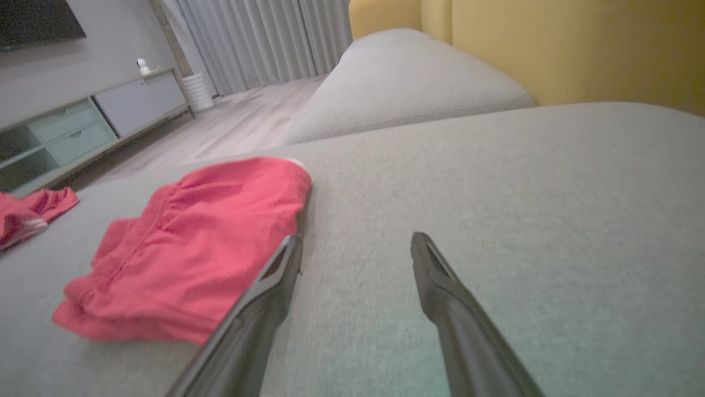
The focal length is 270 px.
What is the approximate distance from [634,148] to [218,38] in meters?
4.247

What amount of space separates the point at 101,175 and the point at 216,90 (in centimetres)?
233.1

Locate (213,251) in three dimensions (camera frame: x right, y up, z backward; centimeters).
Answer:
(-9.3, -2.1, -18.0)

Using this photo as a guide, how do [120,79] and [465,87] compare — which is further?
[120,79]

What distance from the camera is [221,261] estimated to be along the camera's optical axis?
0.173 metres

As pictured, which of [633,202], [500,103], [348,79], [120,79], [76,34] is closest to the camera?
[633,202]

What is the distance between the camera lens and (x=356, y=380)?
138mm

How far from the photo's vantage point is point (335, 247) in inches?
8.10

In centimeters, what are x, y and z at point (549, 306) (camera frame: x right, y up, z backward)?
(10.7, -4.7, -14.5)

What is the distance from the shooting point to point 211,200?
0.235 metres

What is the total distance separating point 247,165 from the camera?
9.97 inches

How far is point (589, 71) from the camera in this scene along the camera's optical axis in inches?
17.38

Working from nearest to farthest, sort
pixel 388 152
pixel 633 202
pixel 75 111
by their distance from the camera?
pixel 633 202, pixel 388 152, pixel 75 111

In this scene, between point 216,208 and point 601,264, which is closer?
point 601,264

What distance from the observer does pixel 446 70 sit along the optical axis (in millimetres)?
676

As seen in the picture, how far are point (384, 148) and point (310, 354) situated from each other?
0.806ft

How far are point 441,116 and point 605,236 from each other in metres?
0.430

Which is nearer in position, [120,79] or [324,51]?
[120,79]

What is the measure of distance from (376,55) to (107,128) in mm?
2043

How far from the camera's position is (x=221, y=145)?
185.5cm

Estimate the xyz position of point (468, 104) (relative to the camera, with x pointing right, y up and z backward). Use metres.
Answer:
(0.230, 0.229, -0.533)

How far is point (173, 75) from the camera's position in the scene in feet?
8.313

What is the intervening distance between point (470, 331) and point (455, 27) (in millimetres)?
1551
